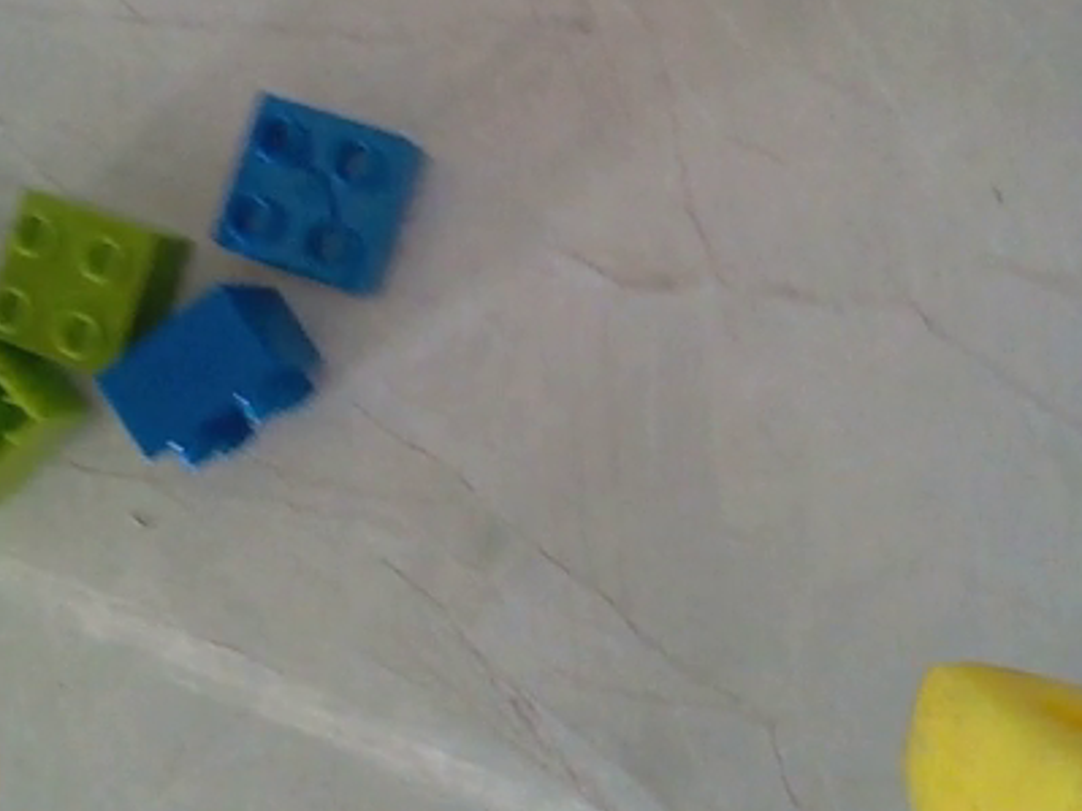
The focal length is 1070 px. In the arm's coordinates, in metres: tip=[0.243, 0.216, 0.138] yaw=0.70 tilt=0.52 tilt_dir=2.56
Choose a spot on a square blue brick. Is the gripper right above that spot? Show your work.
Square blue brick: at (321, 191)
Where the gripper would land: (543, 517)
Gap right in the image ~ -0.040 m
Gap up in the image ~ 0.065 m
Image right, in the arm's axes = (cos(yaw), sin(yaw)) = (cos(0.70), sin(0.70)) = (0.765, 0.644)
Image up, in the arm's axes = (-sin(yaw), cos(yaw)) = (-0.644, 0.765)
Move = gap right * image right + gap up * image up = -0.040 * (0.765, 0.644) + 0.065 * (-0.644, 0.765) = (-0.072, 0.024) m
Target = tip + move = (0.243, 0.216) + (-0.072, 0.024) = (0.171, 0.240) m
Distance to move = sqrt((-0.072)**2 + 0.024**2) = 0.076 m
Lined up (within 0.02 m)? 0.076 >= 0.02, so no
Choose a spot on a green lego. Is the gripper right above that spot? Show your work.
Green lego: at (88, 278)
Where the gripper would land: (543, 517)
Gap right in the image ~ -0.087 m
Gap up in the image ~ 0.049 m
Image right, in the arm's axes = (cos(yaw), sin(yaw)) = (cos(0.70), sin(0.70)) = (0.765, 0.644)
Image up, in the arm's axes = (-sin(yaw), cos(yaw)) = (-0.644, 0.765)
Move = gap right * image right + gap up * image up = -0.087 * (0.765, 0.644) + 0.049 * (-0.644, 0.765) = (-0.098, -0.019) m
Target = tip + move = (0.243, 0.216) + (-0.098, -0.019) = (0.145, 0.197) m
Distance to move = sqrt((-0.098)**2 + (-0.019)**2) = 0.100 m
Lined up (within 0.02 m)? 0.100 >= 0.02, so no
